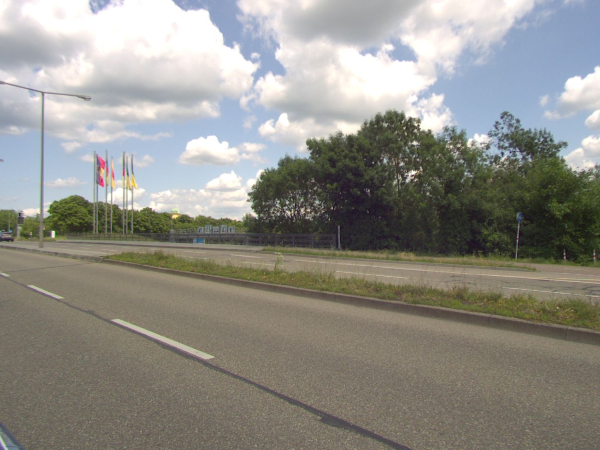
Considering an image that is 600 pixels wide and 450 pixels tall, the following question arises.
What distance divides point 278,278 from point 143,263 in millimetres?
7185

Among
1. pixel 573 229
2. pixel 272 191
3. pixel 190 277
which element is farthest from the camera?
pixel 272 191

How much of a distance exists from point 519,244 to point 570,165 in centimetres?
556

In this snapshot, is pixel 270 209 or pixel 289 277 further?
pixel 270 209

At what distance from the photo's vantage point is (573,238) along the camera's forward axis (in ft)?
77.9

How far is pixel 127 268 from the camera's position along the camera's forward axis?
50.3ft

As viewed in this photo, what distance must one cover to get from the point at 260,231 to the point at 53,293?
29.5 meters

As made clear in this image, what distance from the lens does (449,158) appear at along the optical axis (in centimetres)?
2633

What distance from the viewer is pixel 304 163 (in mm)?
31823

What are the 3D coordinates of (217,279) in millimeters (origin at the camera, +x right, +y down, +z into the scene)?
(-2109, 1374, 11227)

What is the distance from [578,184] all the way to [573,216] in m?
2.06

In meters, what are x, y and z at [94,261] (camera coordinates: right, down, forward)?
(-8.55, 1.47, 18.48)

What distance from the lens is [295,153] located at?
125ft

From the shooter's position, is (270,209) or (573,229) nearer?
(573,229)

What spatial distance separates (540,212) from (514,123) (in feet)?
61.9

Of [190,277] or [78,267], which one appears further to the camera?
[78,267]

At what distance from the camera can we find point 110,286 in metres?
10.8

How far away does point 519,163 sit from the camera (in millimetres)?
36801

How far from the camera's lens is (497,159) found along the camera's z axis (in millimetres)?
37386

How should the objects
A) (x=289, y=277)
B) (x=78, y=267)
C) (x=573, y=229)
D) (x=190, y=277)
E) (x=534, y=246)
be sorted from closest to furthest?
(x=289, y=277)
(x=190, y=277)
(x=78, y=267)
(x=573, y=229)
(x=534, y=246)

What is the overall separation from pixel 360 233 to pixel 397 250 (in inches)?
127

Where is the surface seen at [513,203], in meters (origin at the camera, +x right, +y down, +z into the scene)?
(15.37, -1.49, 29.47)

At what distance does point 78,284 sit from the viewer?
1122cm
